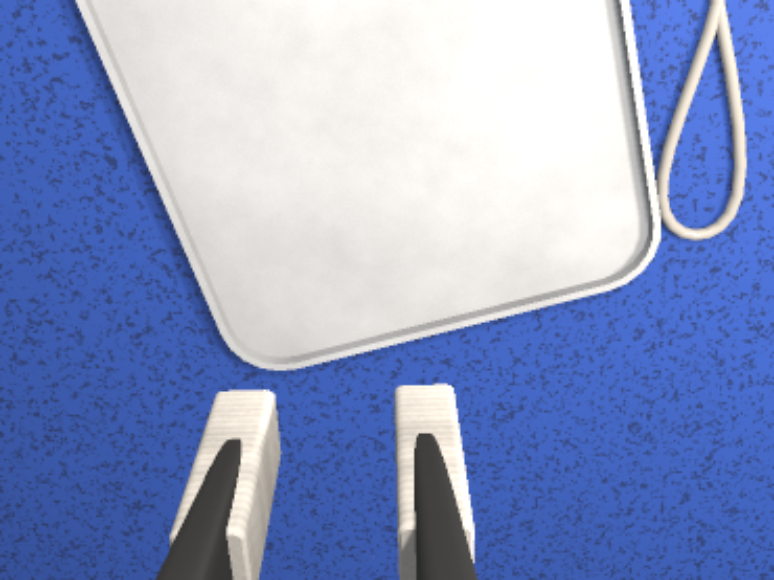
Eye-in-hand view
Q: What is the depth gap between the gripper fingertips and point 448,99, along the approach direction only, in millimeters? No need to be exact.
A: About 305 millimetres.
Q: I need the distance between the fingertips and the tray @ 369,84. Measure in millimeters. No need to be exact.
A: About 305 millimetres.
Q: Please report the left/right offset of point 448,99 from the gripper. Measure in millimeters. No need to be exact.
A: 42 millimetres right.
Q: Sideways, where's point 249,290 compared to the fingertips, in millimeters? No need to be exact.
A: 69 millimetres left.
